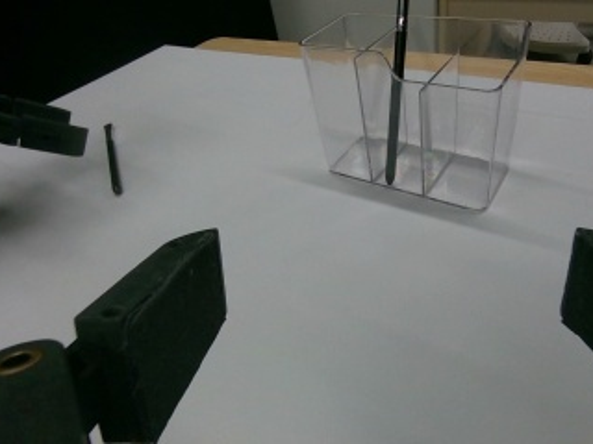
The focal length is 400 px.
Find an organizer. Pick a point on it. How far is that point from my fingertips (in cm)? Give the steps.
Where the fingertips would meet: at (388, 245), depth ≈ 11.2 cm
Organizer: at (479, 97), depth ≈ 21.0 cm
Ahead = object depth - fingertip depth = 21.0 - 11.2 = 9.8 cm
Right of the fingertips ≈ 5.5 cm
Down from the fingertips ≈ -7.2 cm
Distance = sqrt(ahead^2 + right^2 + down^2) = sqrt(9.8^2 + 5.5^2 + (-7.2)^2) = 13.3 cm
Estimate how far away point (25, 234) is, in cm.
31.8
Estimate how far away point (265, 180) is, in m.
0.326
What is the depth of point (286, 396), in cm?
19.2
